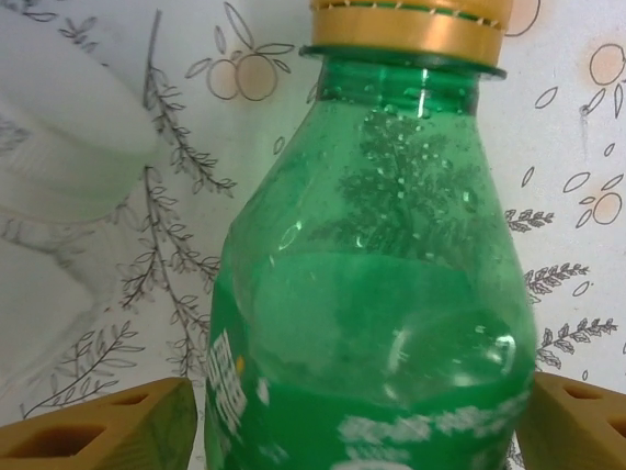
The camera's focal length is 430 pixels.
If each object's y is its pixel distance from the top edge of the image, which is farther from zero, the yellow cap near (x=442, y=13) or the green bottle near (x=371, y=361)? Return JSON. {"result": "the green bottle"}
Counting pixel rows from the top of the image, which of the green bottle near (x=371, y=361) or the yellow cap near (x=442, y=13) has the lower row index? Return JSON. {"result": "the yellow cap"}
